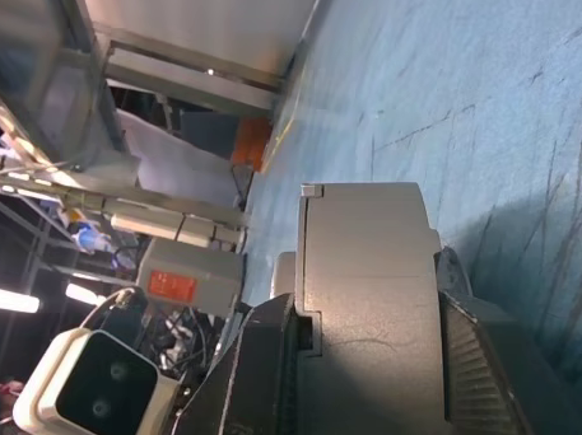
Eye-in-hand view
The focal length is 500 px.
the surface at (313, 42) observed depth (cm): 74.2
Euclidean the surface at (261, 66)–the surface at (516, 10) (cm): 99.2
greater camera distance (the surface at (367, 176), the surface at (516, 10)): surface at (367, 176)
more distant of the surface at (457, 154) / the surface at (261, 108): surface at (261, 108)
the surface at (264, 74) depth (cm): 113.1
